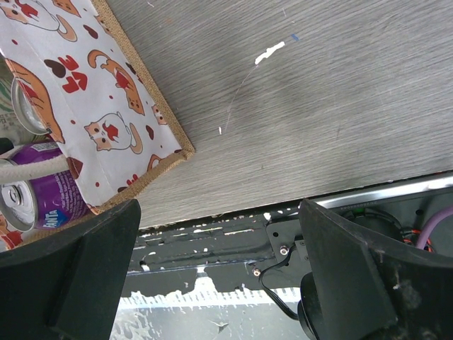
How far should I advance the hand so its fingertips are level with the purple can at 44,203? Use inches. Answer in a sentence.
Ignoring sideways offset, the purple can at 44,203 is ahead of the fingertips along the gripper's axis by 0.8 in.
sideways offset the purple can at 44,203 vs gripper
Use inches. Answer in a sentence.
The sideways correction needed to align the end effector with the purple can at 44,203 is 4.6 in to the left.
